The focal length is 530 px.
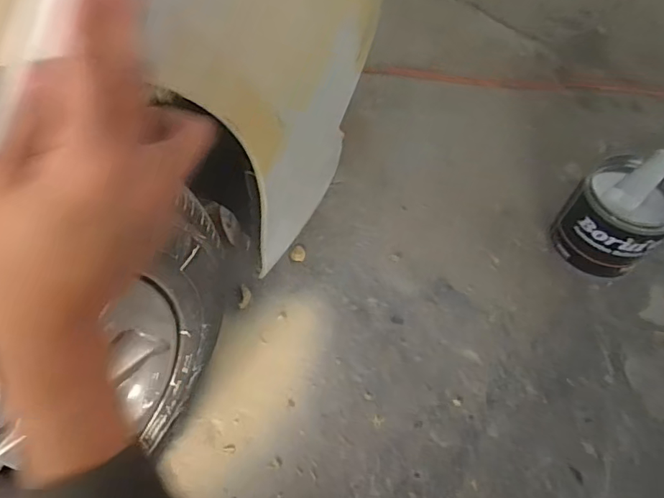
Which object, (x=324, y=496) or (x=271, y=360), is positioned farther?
(x=271, y=360)

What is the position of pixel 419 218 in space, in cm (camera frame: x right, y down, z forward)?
(15.7, -5.6, 97.2)

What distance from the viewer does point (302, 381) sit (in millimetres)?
811

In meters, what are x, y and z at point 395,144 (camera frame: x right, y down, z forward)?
(0.123, -0.205, 1.052)

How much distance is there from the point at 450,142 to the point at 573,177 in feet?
0.766

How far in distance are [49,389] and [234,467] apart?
0.576m

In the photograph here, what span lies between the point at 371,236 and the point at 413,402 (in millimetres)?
301

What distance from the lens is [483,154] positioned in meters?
1.042

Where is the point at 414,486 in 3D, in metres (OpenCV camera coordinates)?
(0.113, 0.330, 0.744)

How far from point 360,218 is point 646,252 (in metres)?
0.462

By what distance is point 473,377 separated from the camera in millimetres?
822

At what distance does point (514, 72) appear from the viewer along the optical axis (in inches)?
47.38

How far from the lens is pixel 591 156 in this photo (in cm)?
104.2

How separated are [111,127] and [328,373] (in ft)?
2.178

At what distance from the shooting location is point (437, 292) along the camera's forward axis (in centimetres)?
89.0

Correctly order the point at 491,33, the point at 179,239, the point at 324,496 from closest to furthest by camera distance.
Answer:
1. the point at 179,239
2. the point at 324,496
3. the point at 491,33

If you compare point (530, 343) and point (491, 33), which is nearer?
point (530, 343)

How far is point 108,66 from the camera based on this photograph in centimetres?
21.6

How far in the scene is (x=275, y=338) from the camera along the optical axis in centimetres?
84.9

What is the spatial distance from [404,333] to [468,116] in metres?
0.492

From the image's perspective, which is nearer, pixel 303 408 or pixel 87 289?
pixel 87 289

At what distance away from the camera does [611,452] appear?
79.0cm

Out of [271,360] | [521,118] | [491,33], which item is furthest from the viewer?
[491,33]
